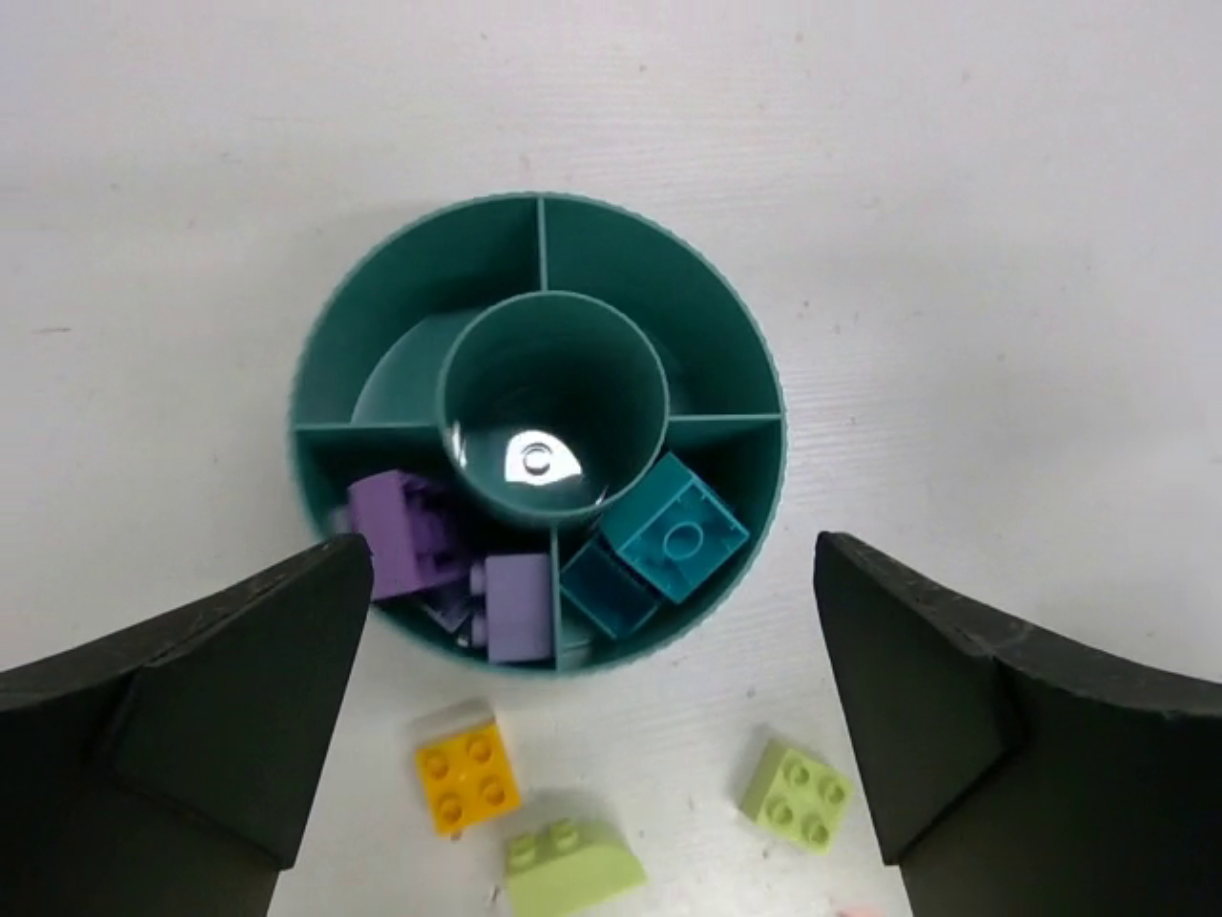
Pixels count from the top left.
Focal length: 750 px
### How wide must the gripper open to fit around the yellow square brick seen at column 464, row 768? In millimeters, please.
~31 mm

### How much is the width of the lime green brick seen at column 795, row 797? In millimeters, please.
~37 mm

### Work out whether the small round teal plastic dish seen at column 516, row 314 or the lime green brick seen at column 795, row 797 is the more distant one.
the lime green brick

